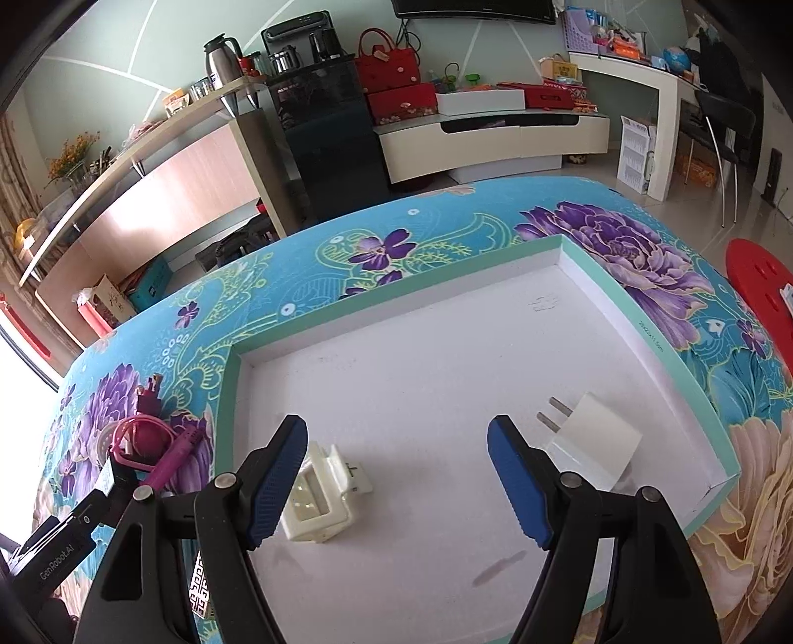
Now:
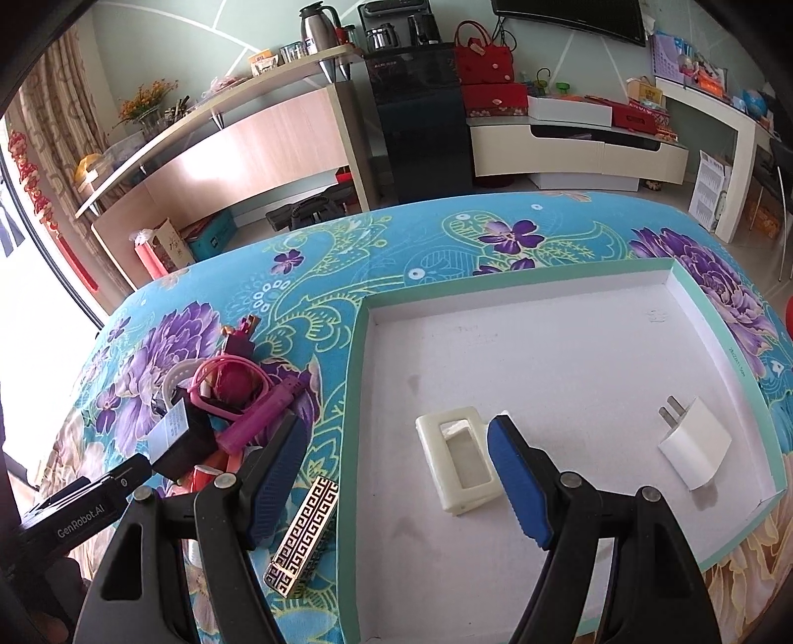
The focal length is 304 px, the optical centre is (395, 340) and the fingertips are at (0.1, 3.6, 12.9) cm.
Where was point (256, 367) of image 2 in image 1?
[160, 422]
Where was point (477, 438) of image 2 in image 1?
[317, 472]
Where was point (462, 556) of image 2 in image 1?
[333, 579]
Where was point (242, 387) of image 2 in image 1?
[154, 441]
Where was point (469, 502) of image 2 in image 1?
[319, 531]
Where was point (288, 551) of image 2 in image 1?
[199, 579]
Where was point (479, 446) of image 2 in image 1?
[319, 479]
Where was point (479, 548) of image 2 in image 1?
[347, 571]
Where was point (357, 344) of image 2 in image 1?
[225, 392]
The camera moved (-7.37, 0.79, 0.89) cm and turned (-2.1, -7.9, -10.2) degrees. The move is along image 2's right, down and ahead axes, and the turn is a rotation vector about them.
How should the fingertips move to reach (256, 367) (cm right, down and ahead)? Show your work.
Same point in image 1: (160, 422)
Lens distortion: too large to triangulate
Estimated depth ≈ 21.2 cm
Right of the camera ≈ -10.5 cm
Down from the camera ≈ 2.0 cm
From the fingertips = (right, down, depth) − fingertips = (-10.5, 2.0, 21.2) − (0.1, 3.6, 12.9) = (-10.6, -1.6, 8.3) cm
Between the fingers? no
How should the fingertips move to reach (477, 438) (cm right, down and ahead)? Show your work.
Same point in image 1: (317, 472)
Lens distortion: too large to triangulate
Estimated depth ≈ 14.5 cm
Right of the camera ≈ 4.2 cm
Down from the camera ≈ 4.9 cm
From the fingertips = (right, down, depth) − fingertips = (4.2, 4.9, 14.5) − (0.1, 3.6, 12.9) = (4.1, 1.3, 1.6) cm
Between the fingers? maybe
